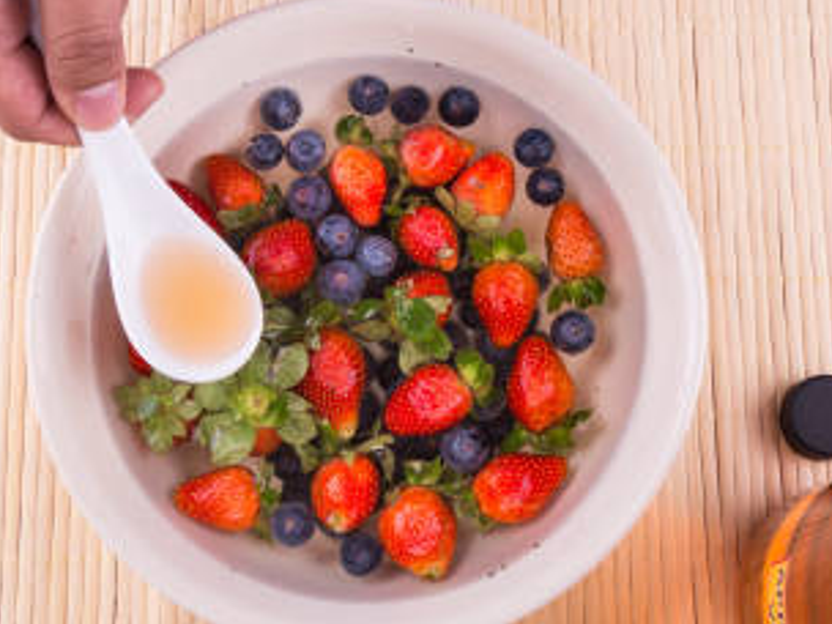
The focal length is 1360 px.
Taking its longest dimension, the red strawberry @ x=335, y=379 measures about four centimetres.
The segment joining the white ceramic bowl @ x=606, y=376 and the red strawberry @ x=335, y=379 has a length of nine centimetres.
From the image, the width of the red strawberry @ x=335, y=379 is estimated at two centimetres.
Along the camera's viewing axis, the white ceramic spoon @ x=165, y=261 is forty-four centimetres out.
